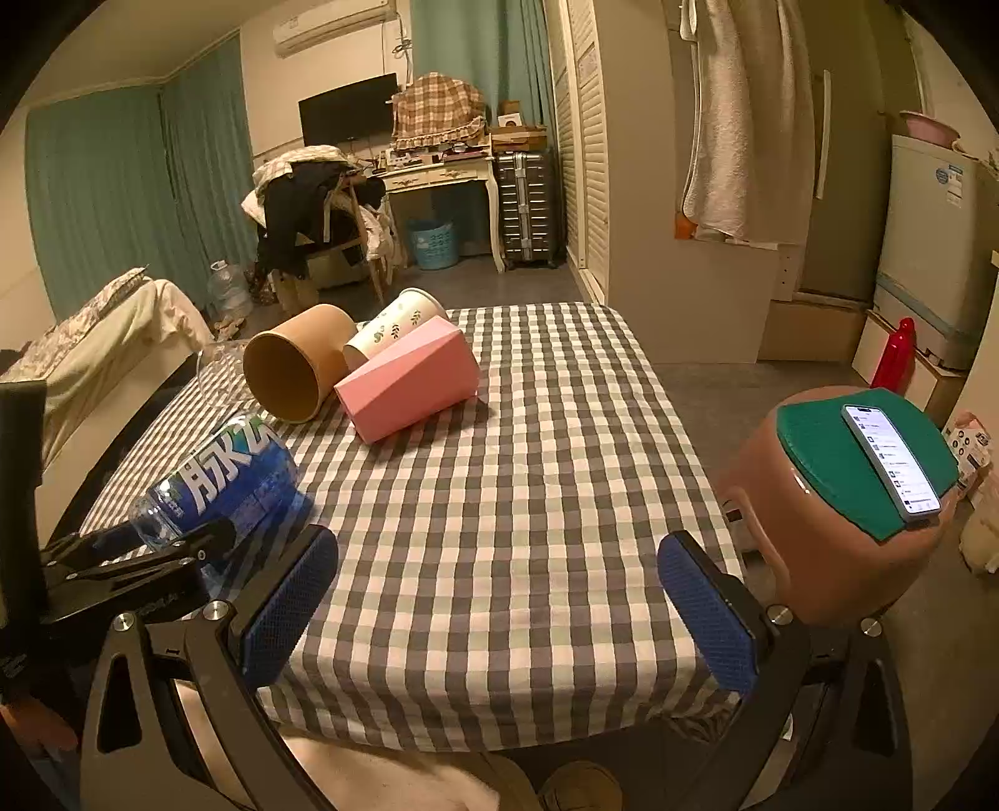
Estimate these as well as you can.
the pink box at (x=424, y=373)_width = 56 mm
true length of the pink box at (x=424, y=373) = 97 mm
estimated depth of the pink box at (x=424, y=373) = 260 mm
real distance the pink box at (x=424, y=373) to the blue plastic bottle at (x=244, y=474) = 137 mm
